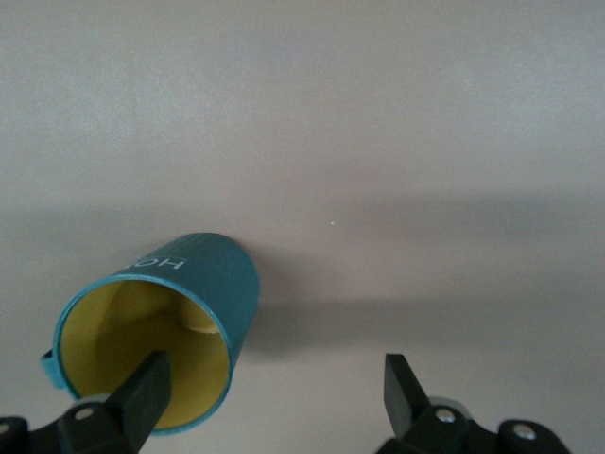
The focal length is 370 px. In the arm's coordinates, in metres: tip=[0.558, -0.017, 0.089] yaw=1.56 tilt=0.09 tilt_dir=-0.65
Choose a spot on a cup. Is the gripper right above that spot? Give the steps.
Cup: pixel (106, 317)
Where the gripper would land: (294, 290)
Error right in the image ≈ -0.101 m
Error up in the image ≈ 0.004 m
Image right, in the arm's axes = (cos(yaw), sin(yaw)) = (cos(1.56), sin(1.56)) = (0.011, 1.000)
Image up, in the arm's axes = (-sin(yaw), cos(yaw)) = (-1.000, 0.011)
Move = error right · image right + error up · image up = -0.101 · (0.011, 1.000) + 0.004 · (-1.000, 0.011) = (-0.005, -0.101) m
Goal = tip + move = (0.558, -0.017) + (-0.005, -0.101) = (0.553, -0.118) m
Distance to move = √((-0.005)² + (-0.101)²) = 0.101 m
Lined up (within 0.02 m)? 0.101 ≥ 0.02, so no
